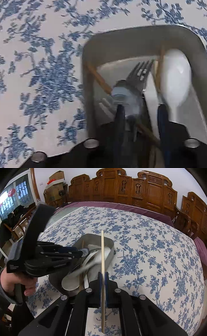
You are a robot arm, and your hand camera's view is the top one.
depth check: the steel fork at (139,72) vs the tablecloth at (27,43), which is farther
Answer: tablecloth
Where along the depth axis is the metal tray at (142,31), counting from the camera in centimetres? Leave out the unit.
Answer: 17.9
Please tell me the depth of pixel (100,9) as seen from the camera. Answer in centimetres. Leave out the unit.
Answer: 27.1
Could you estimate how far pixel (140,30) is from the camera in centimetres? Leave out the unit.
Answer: 17.6
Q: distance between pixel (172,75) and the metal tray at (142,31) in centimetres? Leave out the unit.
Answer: 5.9
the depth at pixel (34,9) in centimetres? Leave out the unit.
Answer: 29.3
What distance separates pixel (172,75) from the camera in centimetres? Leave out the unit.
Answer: 18.6
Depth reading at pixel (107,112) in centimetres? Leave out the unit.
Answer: 17.2
